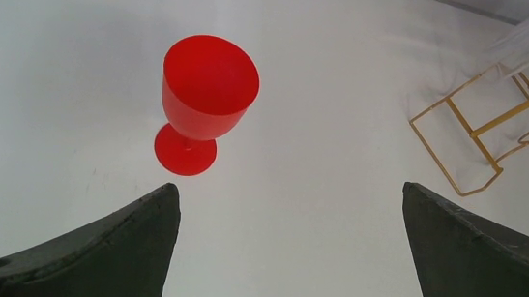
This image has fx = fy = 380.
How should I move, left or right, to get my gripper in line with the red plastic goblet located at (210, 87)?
Left
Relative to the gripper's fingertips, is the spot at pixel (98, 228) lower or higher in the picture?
Lower
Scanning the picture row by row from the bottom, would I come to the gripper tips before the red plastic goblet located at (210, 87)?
Yes
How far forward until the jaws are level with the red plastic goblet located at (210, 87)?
7.5 inches
